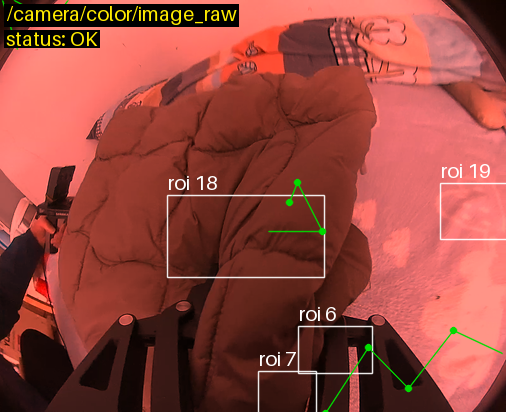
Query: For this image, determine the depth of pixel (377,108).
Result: Approximately 9.1 inches.
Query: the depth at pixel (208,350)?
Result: Somewhere near 2.2 inches.
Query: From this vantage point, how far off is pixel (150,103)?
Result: Its depth is about 22.7 inches.
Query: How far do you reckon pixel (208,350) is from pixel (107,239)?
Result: That's roughly 4.7 inches.
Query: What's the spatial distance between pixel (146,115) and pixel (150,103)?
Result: I'd say 22.5 inches.
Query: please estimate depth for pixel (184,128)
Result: It's 5.4 inches away.
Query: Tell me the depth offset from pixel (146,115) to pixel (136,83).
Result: By about 28.4 inches.
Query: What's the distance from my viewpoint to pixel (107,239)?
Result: Maybe 4.8 inches.
